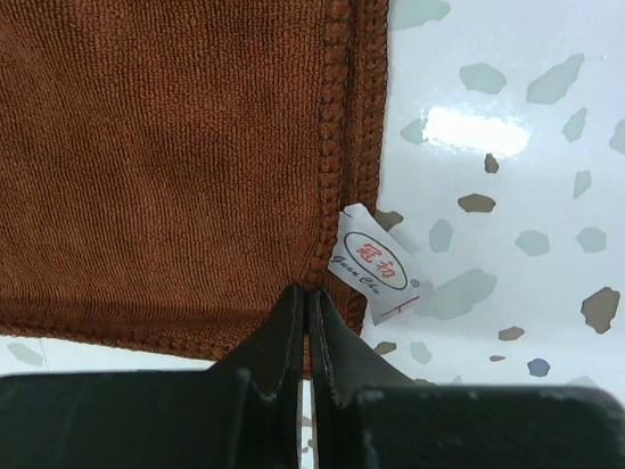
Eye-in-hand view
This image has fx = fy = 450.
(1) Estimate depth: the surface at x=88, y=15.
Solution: 11.0 cm.
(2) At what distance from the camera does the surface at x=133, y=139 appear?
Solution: 12.7 cm.
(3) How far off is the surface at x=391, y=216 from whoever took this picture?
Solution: 13.4 cm.
